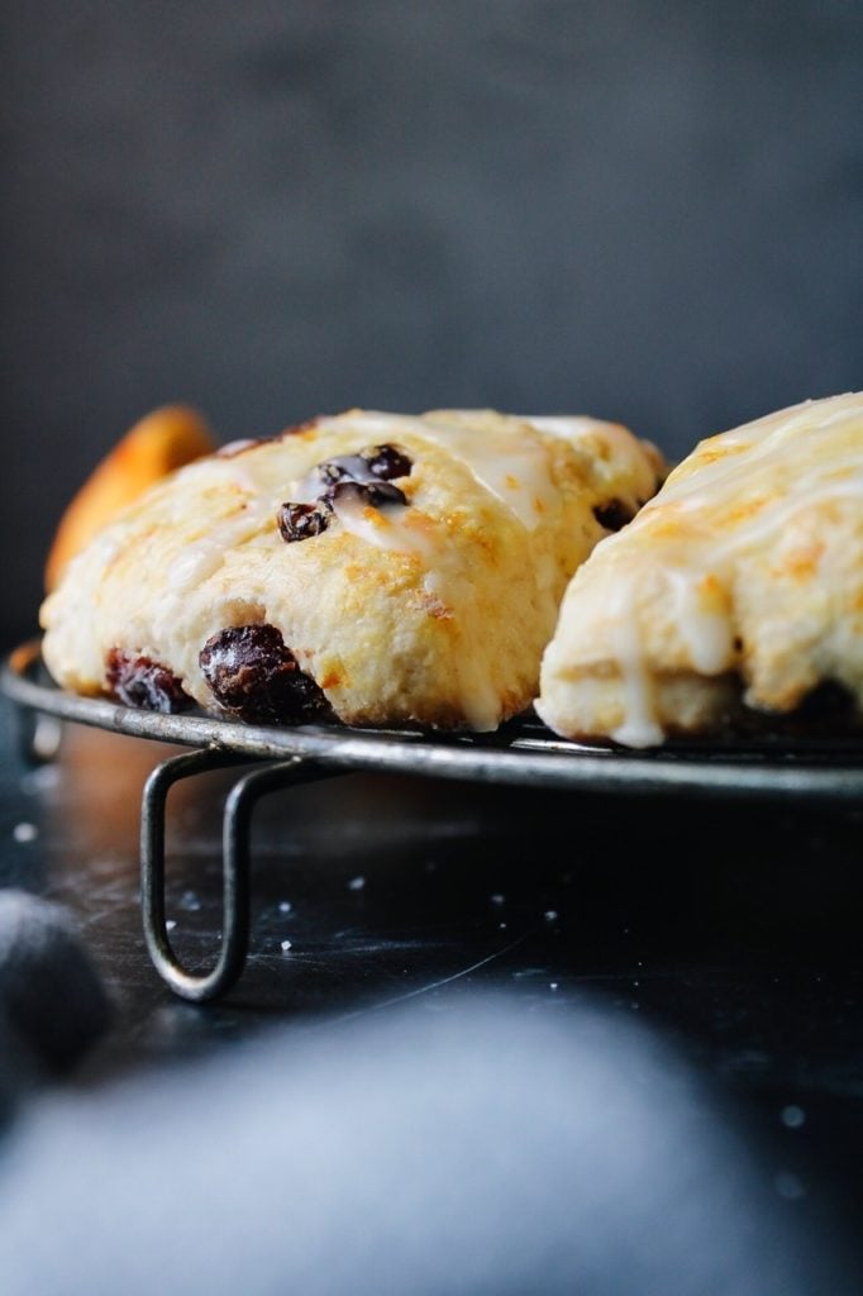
range to the curved metal wire foot @ (229, 863) (centimeters) = 25.1
depth reading for the dried cranberry @ (260, 677) (centimeters) = 26.5
the glazed scone @ (352, 571) vs the spot at (856, 727) nearer = spot at (856, 727)
